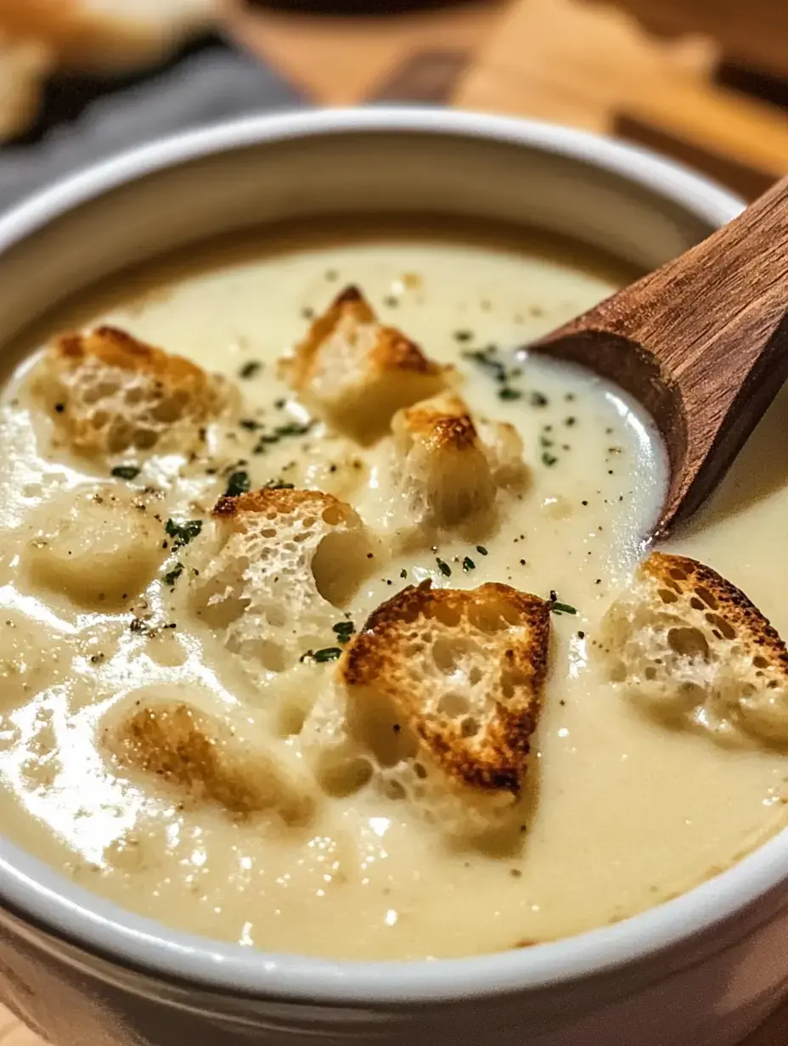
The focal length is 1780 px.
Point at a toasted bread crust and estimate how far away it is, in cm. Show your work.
Position in the image: (507, 684)
Edge pixels: (394, 596), (527, 753)
Span in the image = sqrt((527 - 394)^2 + (753 - 596)^2) = 206 px
True span: about 2.6 cm
Distance from the camera = focal length * true span / span in the image = 1780 * 2.6 / 206 = 22.5 cm
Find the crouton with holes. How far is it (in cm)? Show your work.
Position in the image: (451, 695)
Edge pixels: (449, 828), (451, 591)
Span in the image = sqrt((451 - 449)^2 + (828 - 591)^2) = 237 px
True span: about 3.0 cm
Distance from the camera = focal length * true span / span in the image = 1780 * 3.0 / 237 = 22.5 cm
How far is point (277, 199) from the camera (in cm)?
33.0
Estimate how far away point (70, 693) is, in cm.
24.0
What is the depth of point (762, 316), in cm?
25.8
